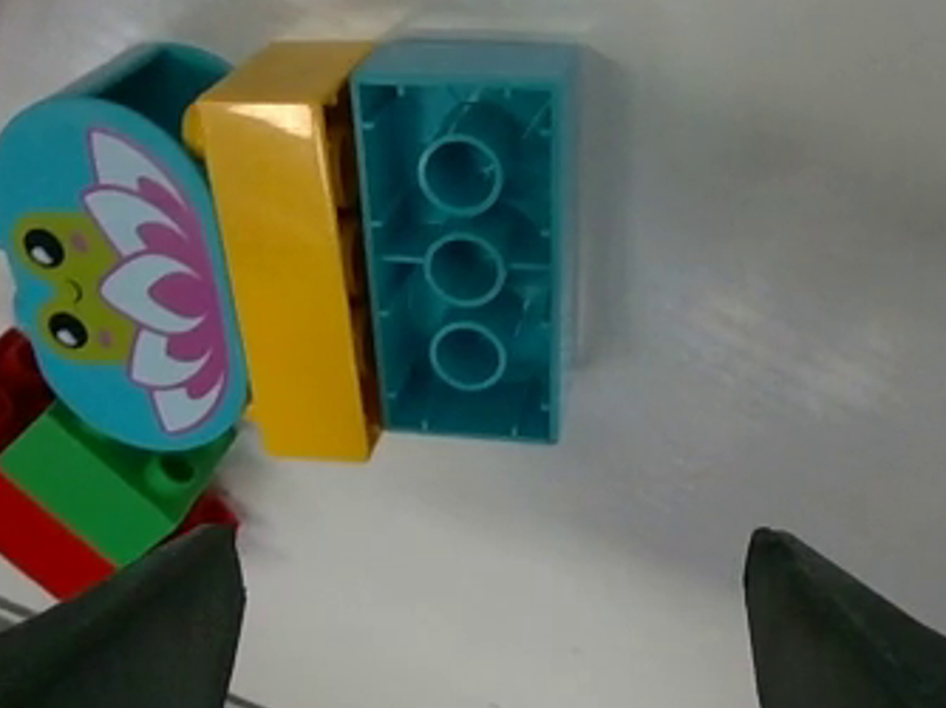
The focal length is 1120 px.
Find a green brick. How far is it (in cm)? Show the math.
Position in the image: (120, 494)
Opposite edges: (58, 405), (186, 508)
Size in the image = √((186 - 58)² + (508 - 405)²) = 164 px
Actual size ≈ 3.0 cm
Depth = focal length · actual size / size in the image = 1120 · 3.0 / 164 = 20.5 cm
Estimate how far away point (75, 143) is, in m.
0.167
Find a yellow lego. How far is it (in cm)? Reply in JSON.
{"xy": [270, 131], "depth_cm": 16.1}
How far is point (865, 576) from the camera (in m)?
0.226
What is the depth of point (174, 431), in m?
0.194
